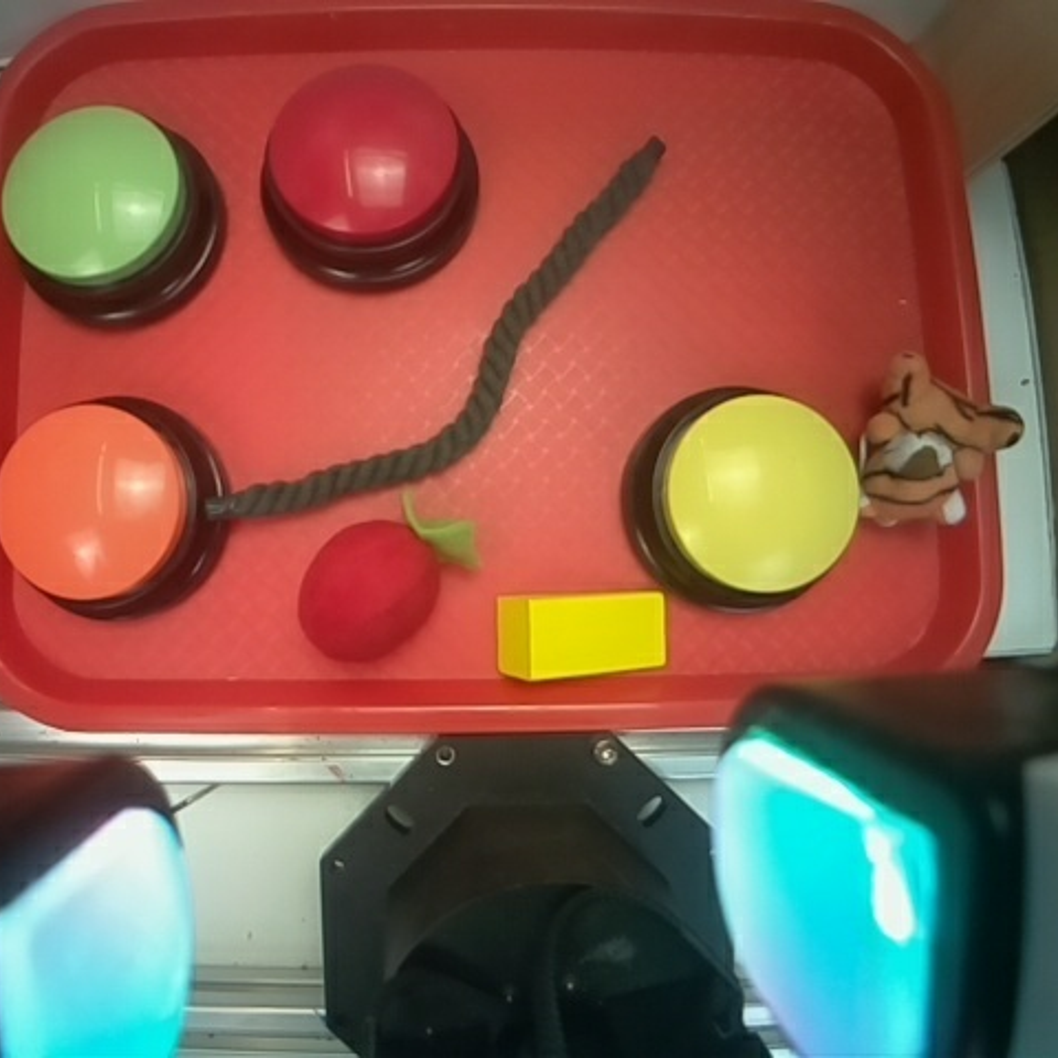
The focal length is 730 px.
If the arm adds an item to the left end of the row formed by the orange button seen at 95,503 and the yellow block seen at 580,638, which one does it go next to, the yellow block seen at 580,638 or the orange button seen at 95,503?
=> the orange button
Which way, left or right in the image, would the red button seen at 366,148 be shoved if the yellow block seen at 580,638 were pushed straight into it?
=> left
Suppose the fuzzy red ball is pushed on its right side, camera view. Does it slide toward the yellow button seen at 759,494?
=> no
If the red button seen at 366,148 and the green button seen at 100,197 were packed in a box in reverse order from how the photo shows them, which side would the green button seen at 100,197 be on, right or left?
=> right
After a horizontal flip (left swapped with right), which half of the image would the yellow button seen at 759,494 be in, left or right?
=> left
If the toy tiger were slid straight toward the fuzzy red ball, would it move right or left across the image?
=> left
